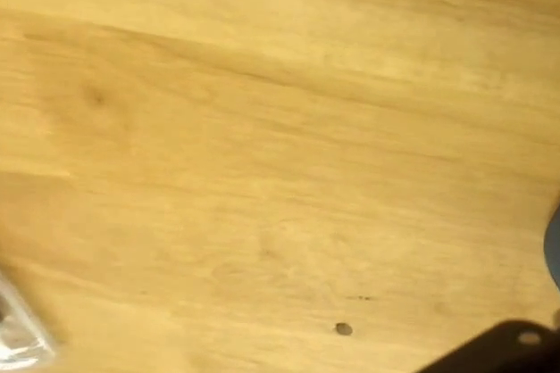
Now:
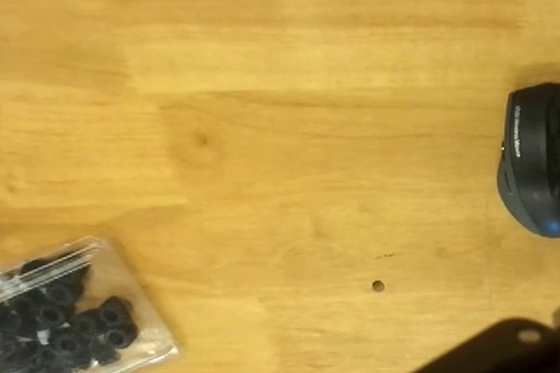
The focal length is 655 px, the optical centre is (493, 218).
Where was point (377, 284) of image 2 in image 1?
[342, 326]
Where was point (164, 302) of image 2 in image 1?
[38, 292]
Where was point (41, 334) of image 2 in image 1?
out of view
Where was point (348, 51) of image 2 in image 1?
[351, 12]
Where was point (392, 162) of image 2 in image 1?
[392, 186]
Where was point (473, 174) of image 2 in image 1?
[511, 225]
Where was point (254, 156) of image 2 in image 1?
[178, 136]
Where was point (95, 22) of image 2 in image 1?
out of view
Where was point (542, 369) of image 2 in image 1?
on the gripper
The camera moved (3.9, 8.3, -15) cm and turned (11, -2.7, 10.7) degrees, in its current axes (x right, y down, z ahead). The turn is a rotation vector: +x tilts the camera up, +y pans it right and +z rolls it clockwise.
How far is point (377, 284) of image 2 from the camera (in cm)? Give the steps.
Match in image 1: (342, 326)
Lens distortion: small
With the camera's turn undone = (342, 326) rotated by (-11, 2.7, -10.7) degrees = (402, 484)
Shift in y = 484 - 284 = 200 px
Pixels from centre = 484 - 218 = 266 px
Depth = (focal length * move down - pixels from centre * move ahead) / shift = (655 * 8.3 - 266 * (-15)) / 200 = (5436.5 - (-3990)) / 200 = 9426.5 / 200 = 47.1 cm
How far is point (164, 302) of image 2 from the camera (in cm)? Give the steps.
Match in image 1: (38, 292)
Lens distortion: small
With the camera's turn undone = (38, 292) rotated by (-11, 2.7, -10.7) degrees = (93, 503)
Shift in y = 503 - 302 = 201 px
Pixels from centre = 503 - 218 = 285 px
Depth = (focal length * move down - pixels from centre * move ahead) / shift = (655 * 8.3 - 285 * (-15)) / 201 = (5436.5 - (-4275)) / 201 = 9711.5 / 201 = 48.3 cm
